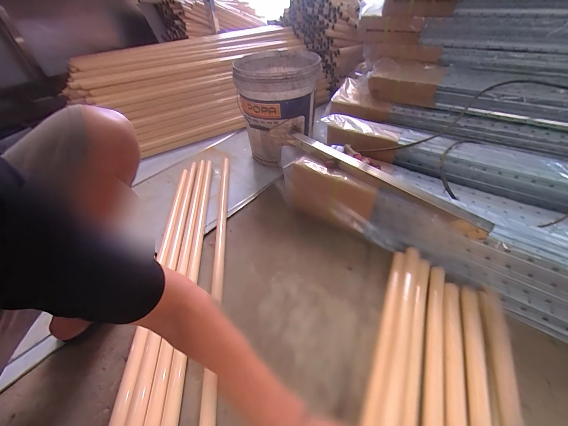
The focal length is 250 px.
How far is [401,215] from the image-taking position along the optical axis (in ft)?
2.11

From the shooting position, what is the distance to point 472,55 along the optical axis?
883 millimetres

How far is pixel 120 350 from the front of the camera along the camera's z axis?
0.54 m

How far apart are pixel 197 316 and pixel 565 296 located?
65.5cm

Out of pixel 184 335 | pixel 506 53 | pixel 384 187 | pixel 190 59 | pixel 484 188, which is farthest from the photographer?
pixel 190 59

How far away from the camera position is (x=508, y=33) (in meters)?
0.80

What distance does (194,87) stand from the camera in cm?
118.3

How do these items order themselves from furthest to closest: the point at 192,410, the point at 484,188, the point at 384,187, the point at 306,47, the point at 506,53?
the point at 306,47
the point at 506,53
the point at 484,188
the point at 384,187
the point at 192,410

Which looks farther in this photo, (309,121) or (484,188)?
(309,121)

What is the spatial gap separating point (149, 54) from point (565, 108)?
1574 mm

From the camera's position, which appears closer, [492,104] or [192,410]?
[192,410]

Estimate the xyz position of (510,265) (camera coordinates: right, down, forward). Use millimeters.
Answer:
(455, 106, 506)

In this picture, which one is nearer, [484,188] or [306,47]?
[484,188]

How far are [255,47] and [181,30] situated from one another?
1.968 feet

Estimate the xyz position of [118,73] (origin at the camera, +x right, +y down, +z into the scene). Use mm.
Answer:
(-752, -634, 1146)

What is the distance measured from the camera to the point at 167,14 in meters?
1.62

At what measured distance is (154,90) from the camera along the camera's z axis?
3.735ft

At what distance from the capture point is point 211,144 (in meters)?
1.16

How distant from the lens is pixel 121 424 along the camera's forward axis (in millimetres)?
434

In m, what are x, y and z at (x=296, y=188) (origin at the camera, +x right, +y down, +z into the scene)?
(0.041, -0.079, 0.818)

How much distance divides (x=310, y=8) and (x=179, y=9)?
2.631 ft

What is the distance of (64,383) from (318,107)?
1414 mm

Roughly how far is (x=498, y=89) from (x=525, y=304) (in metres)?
0.65
